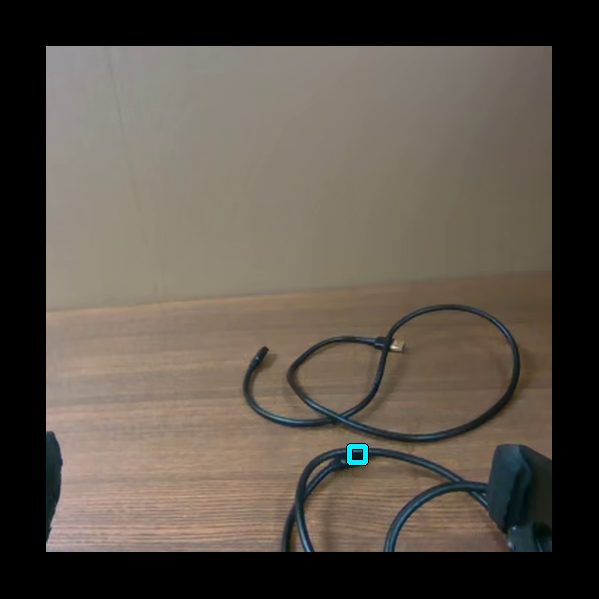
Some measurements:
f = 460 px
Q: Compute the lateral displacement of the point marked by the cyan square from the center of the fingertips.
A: Right by 55mm
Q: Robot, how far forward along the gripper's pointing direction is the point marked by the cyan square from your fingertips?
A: Approximately 190mm
